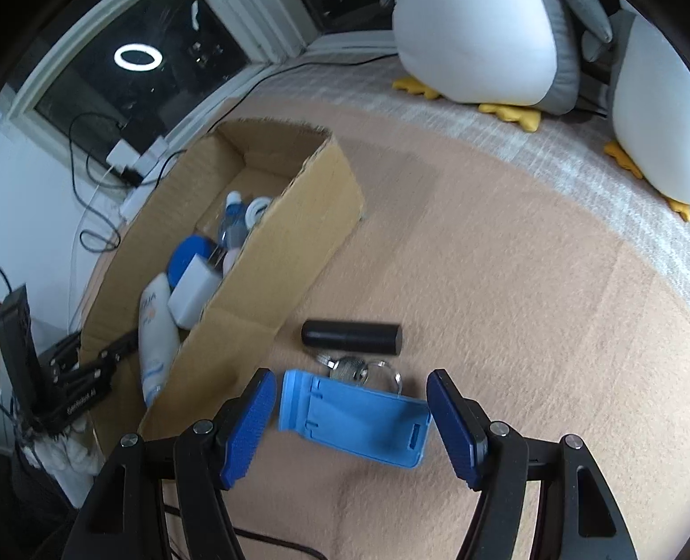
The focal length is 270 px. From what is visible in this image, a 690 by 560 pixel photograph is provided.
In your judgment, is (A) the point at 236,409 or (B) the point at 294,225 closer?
(A) the point at 236,409

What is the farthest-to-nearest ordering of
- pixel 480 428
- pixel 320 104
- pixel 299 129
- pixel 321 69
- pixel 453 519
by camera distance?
pixel 321 69 → pixel 320 104 → pixel 299 129 → pixel 453 519 → pixel 480 428

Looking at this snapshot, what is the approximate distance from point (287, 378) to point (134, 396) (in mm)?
196

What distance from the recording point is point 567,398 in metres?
0.093

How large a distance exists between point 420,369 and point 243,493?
139 mm

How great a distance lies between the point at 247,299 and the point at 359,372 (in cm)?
6.7

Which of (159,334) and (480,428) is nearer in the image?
(480,428)

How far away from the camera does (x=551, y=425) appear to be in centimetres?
9.1

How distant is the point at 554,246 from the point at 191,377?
0.209 meters

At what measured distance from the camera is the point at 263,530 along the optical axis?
113 millimetres

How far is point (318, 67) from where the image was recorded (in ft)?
1.118

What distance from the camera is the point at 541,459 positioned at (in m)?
0.053

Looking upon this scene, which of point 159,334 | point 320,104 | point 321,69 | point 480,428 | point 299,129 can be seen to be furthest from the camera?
point 321,69

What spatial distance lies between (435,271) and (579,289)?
87 mm

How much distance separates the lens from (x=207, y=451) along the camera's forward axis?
6.0cm

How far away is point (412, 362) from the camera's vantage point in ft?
0.430

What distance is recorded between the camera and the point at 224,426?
7.0cm

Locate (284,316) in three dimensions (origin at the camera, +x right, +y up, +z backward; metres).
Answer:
(-0.035, -0.021, -0.158)

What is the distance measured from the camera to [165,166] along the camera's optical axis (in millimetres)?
334

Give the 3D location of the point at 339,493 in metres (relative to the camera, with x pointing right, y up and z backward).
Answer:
(-0.003, -0.112, -0.114)

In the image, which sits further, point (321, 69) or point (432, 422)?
point (321, 69)

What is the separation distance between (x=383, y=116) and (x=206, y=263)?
19.7cm

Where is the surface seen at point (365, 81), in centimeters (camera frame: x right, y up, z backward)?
(2.3, 24.0, -26.7)
